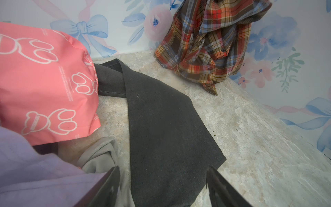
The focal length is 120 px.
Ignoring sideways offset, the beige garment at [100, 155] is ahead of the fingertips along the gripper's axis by 7.7 cm.
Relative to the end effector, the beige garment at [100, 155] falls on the left.
